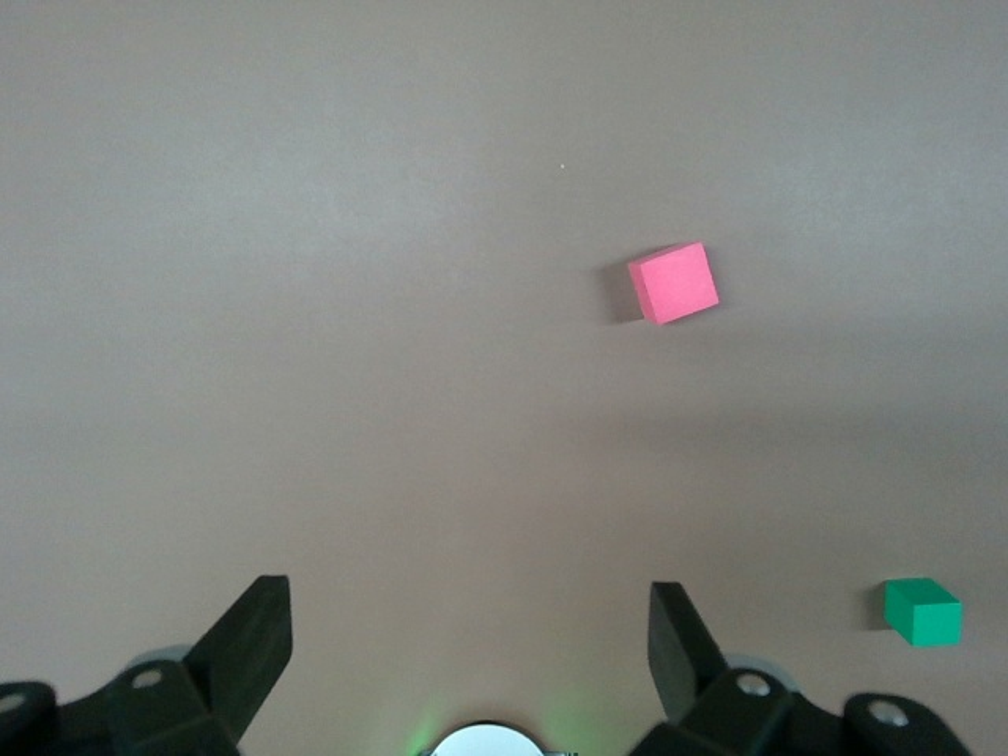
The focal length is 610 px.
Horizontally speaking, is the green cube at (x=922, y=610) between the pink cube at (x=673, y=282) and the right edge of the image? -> yes
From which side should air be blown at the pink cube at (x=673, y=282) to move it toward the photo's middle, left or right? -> right
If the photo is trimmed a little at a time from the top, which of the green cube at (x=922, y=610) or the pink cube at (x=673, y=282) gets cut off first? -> the pink cube
